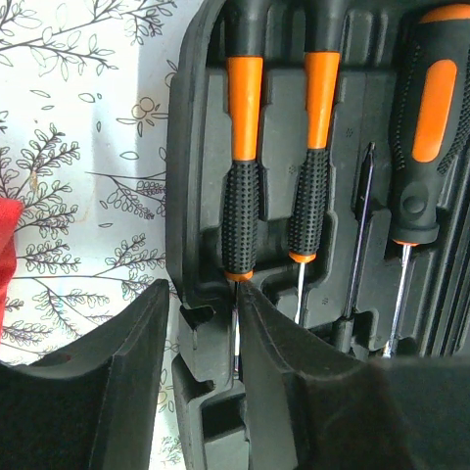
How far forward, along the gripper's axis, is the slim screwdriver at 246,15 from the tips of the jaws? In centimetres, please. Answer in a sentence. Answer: The axial distance from the jaws to the slim screwdriver at 246,15 is 4 cm.
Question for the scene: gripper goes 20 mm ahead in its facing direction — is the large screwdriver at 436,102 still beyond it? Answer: Yes.
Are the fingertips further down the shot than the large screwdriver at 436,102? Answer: Yes.
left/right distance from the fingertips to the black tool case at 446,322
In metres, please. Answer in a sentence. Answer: The sideways correction needed to align the end effector with the black tool case at 446,322 is 0.13 m to the right.
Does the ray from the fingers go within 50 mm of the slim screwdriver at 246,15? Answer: No.
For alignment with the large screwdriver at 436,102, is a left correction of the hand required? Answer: No.
